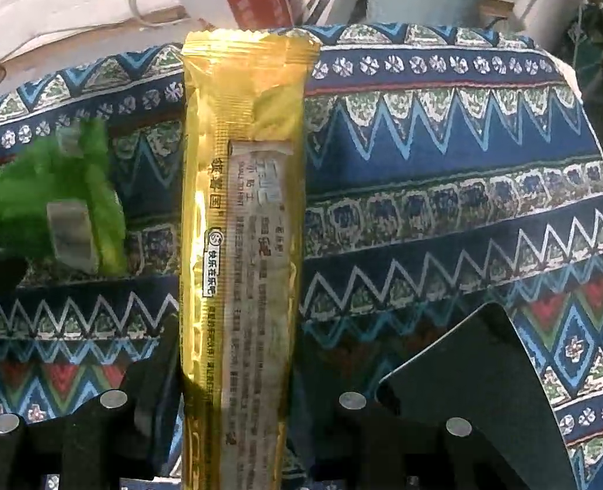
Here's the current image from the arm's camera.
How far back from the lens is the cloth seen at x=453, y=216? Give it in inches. 6.7 in
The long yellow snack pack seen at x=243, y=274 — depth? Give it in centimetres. 9.0 cm
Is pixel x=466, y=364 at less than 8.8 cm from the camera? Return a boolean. False
